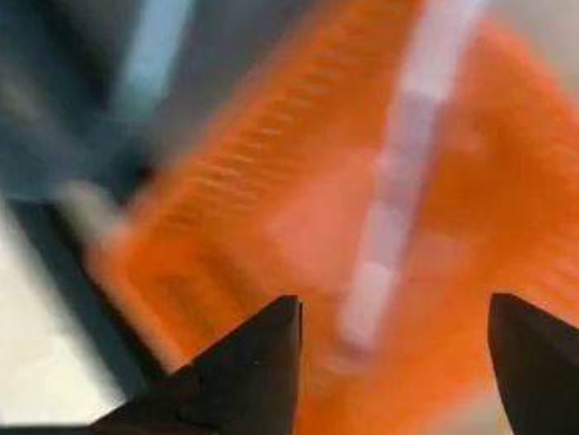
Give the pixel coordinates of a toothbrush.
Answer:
[413, 130]

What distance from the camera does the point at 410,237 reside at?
0.654 feet

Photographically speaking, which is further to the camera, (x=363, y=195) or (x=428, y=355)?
(x=363, y=195)

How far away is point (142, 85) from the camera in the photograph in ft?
0.79

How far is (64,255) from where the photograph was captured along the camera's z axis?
261 mm

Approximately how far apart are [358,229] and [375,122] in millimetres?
41

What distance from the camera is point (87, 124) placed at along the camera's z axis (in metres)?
0.24

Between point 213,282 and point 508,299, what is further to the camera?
point 213,282

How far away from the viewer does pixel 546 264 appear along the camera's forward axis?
0.17 meters

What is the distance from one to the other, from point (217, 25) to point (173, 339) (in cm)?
12.5

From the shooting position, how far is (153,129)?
0.797 ft

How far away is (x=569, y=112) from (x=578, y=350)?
0.265 feet

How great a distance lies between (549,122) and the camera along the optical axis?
0.14 m

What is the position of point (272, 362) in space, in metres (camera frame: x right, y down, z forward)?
(-0.002, 0.021, 0.080)

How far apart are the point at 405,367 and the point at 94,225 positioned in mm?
163

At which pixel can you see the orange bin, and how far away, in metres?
(538,197), 0.177 metres

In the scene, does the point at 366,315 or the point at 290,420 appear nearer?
the point at 290,420

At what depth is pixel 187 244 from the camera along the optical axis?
0.22 metres

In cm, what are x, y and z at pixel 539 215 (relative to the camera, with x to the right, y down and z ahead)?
(8.6, -0.1, 17.8)
